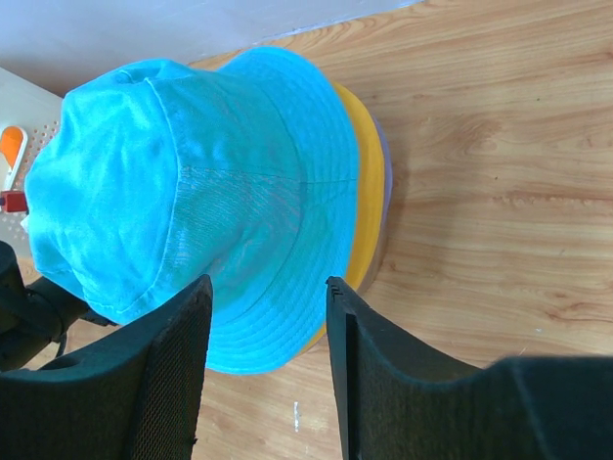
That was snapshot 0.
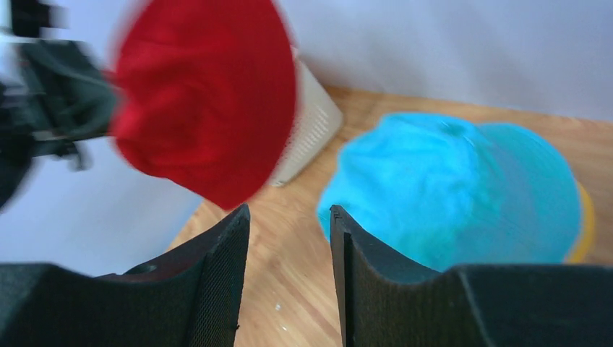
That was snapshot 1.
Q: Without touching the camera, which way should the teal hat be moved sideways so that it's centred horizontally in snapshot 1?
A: left
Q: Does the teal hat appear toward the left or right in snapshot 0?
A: left
